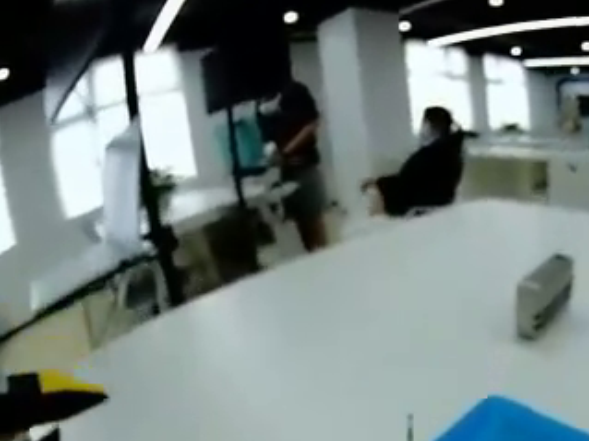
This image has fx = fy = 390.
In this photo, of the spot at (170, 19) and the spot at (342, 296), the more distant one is the spot at (170, 19).
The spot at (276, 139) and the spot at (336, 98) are 1.7 meters apart.
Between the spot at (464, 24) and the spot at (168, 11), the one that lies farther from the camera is the spot at (464, 24).
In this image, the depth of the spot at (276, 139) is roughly 2.4 meters.
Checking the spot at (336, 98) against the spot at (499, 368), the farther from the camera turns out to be the spot at (336, 98).
